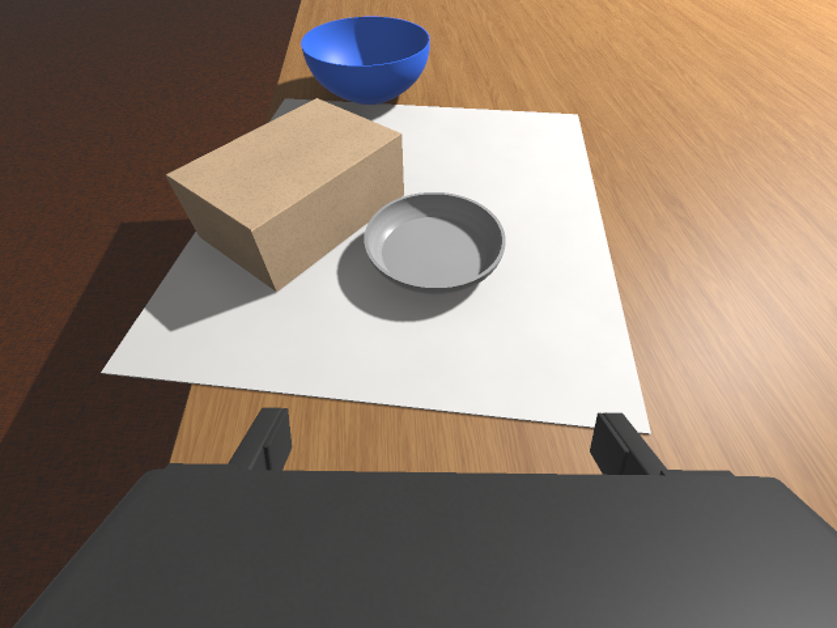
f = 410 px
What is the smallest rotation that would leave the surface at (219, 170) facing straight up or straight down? 0 degrees
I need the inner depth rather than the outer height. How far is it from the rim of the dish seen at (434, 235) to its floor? 0.019 m
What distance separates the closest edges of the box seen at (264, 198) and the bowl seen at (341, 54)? 0.084 m
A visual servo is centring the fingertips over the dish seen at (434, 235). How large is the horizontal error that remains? 0.225 m
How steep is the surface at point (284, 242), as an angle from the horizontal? 90 degrees
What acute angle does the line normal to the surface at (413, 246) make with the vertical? 0 degrees
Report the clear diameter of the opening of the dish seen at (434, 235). 0.118 m
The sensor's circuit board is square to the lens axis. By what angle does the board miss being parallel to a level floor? 38 degrees
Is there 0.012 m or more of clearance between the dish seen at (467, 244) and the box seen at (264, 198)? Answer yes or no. Yes
